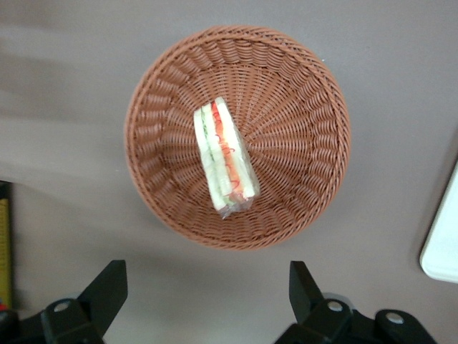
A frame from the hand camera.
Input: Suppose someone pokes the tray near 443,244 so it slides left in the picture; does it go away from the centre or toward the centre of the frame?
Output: Toward the centre.
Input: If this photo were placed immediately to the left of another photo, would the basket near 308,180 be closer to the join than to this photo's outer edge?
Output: Yes.
